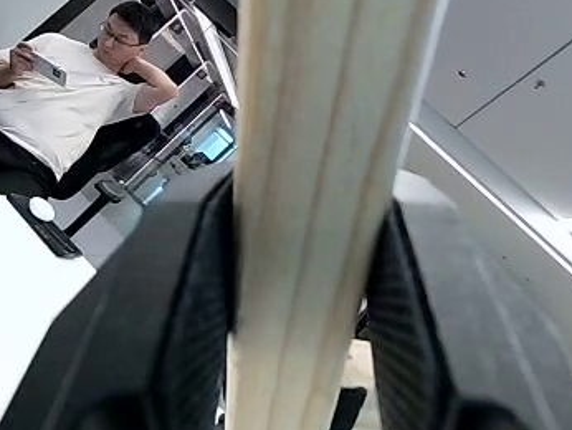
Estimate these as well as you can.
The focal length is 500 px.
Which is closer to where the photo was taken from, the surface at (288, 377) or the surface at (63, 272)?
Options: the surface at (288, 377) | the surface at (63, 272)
the surface at (288, 377)

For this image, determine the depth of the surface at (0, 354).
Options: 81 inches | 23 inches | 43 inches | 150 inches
23 inches

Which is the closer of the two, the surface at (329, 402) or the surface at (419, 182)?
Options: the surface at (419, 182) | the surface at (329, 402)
the surface at (419, 182)

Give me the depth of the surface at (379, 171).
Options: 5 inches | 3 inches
3 inches

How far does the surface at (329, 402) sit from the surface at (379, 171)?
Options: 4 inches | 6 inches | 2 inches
2 inches

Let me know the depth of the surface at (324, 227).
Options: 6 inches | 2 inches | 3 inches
3 inches

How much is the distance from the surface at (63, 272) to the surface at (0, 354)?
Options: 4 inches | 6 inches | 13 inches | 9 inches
13 inches

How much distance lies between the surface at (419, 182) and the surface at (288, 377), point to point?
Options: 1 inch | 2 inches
2 inches

